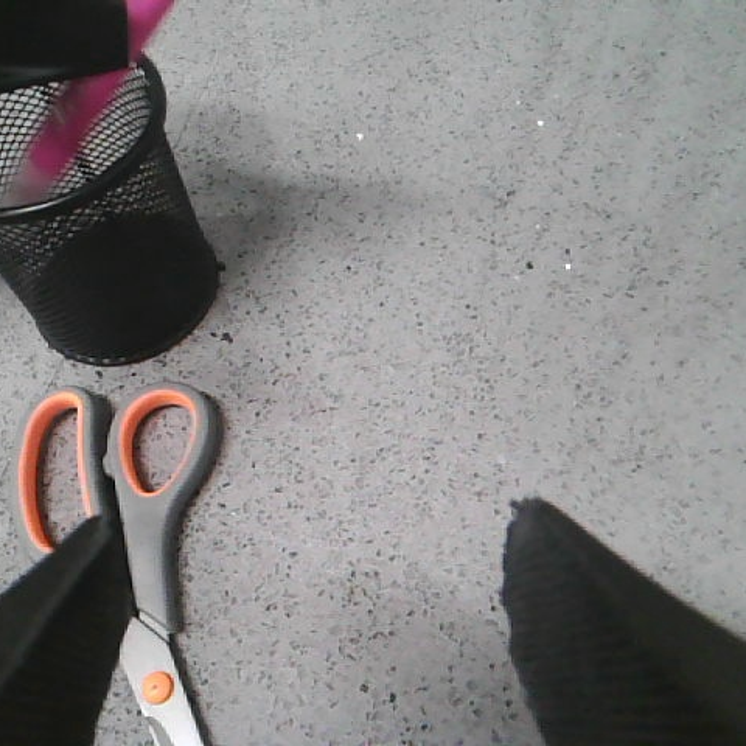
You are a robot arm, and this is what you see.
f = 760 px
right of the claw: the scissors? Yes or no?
no
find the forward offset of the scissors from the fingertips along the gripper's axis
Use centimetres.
13.5cm
